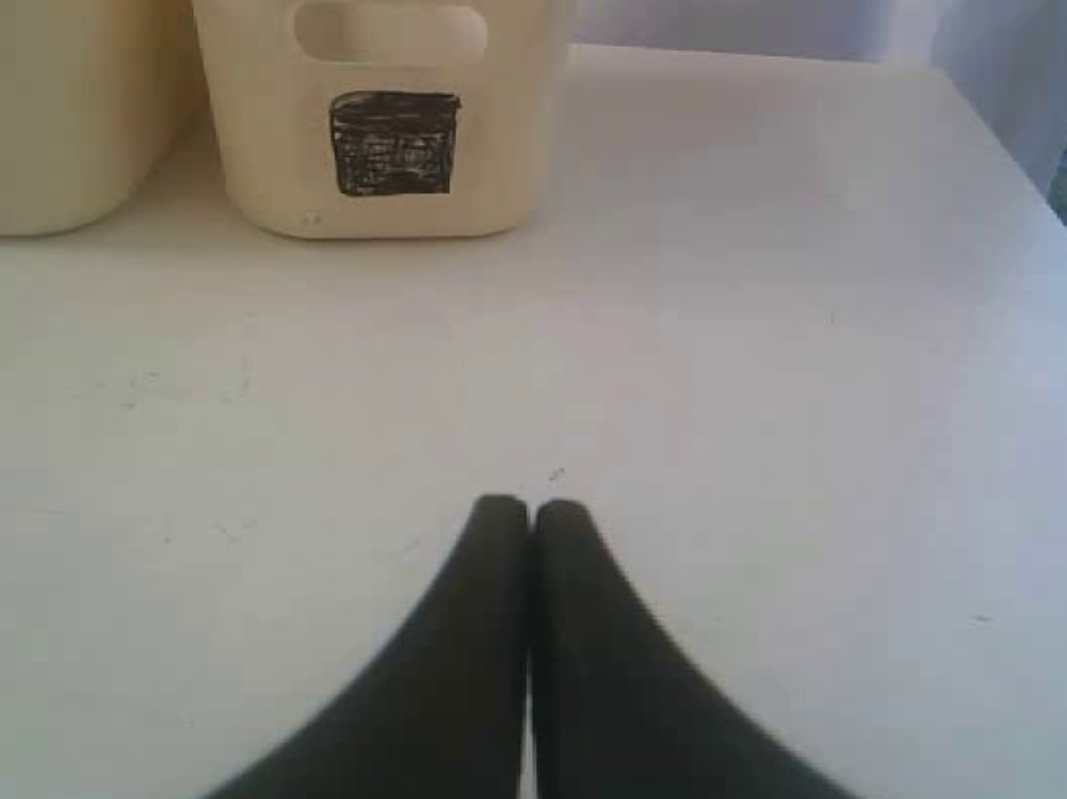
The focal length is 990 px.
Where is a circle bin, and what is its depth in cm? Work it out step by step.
Position in the image: (382, 75)
Edges: (202, 46), (565, 46)
Span in pixels = 565 − 202 = 363 px
Actual span ≈ 15.9 cm
Distance from the camera = focal length × actual span / span in pixels = 990 × 15.9 / 363 = 43.4 cm
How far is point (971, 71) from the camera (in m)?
0.761
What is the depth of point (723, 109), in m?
0.638
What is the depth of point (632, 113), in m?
0.625
